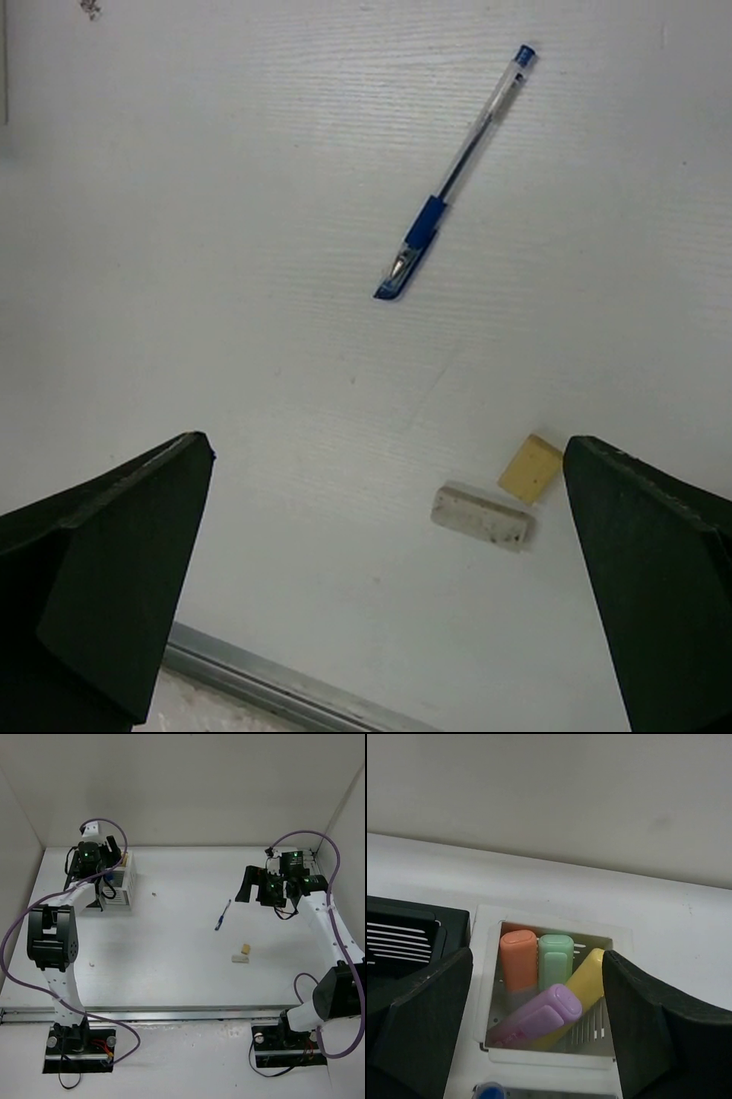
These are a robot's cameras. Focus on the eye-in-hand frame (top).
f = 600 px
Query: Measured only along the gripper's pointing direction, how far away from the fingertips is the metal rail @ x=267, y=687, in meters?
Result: 0.025
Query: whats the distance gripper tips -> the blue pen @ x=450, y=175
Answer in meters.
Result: 0.209
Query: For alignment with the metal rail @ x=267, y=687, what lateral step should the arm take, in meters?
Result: 0.085 left
